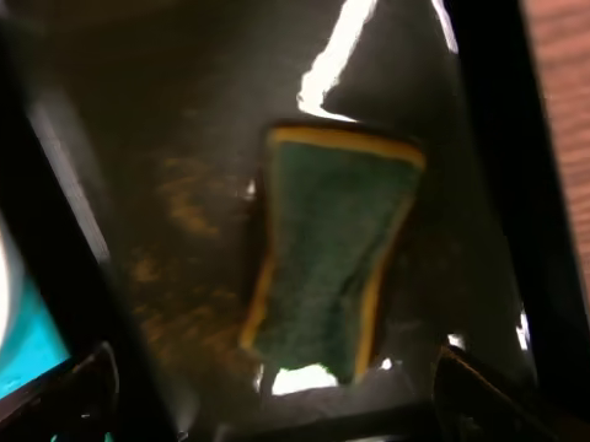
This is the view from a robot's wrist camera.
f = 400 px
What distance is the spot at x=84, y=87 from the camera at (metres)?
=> About 0.168 metres.
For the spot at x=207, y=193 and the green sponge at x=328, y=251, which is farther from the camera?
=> The spot at x=207, y=193.
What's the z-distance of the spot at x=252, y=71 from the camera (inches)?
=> About 6.3 inches.
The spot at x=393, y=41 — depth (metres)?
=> About 0.151 metres.
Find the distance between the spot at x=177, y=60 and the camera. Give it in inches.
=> About 6.3 inches.
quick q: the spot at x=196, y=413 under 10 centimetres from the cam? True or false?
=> False.
